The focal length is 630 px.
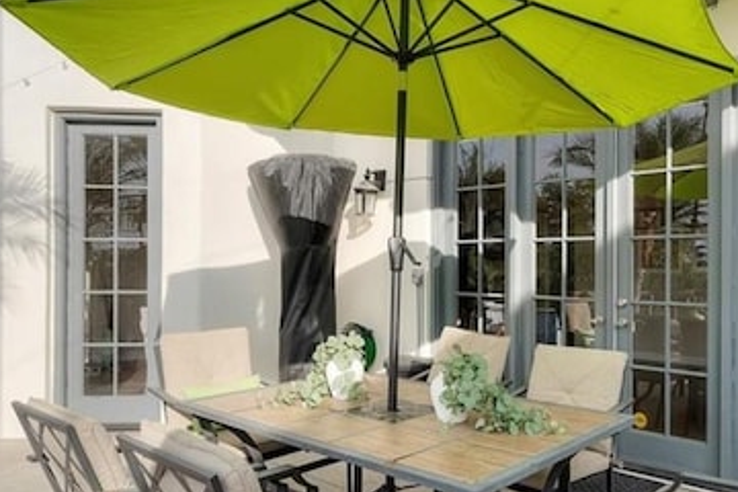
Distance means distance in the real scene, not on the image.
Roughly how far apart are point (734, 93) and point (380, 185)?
299 cm

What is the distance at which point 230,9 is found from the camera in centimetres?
262

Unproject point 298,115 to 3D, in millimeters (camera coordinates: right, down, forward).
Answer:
(-376, -726, 3639)

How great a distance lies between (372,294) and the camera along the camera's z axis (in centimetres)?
567

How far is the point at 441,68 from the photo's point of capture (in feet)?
10.6

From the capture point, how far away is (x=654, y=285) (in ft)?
12.6

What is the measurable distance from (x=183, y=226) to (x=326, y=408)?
3028mm

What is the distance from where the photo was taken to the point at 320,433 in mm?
2465

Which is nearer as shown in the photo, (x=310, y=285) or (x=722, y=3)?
(x=722, y=3)

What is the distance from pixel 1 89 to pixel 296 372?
322 centimetres

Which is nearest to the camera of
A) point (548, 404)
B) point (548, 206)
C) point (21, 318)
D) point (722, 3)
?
point (548, 404)

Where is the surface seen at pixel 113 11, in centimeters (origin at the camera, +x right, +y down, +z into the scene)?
(-93, -87, 252)

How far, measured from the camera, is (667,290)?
149 inches

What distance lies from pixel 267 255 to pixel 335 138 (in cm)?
127

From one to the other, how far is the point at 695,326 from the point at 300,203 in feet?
9.91

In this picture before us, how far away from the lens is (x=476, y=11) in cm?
269

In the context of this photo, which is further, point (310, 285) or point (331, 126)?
point (310, 285)

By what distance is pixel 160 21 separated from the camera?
2647 mm

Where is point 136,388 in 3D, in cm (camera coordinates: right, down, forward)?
(-185, 116, 547)

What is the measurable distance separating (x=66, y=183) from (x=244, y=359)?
2682 millimetres

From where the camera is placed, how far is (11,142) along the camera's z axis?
540 cm

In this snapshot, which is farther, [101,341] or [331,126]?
[101,341]

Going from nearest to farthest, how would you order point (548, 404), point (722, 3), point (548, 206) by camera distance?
point (548, 404), point (722, 3), point (548, 206)
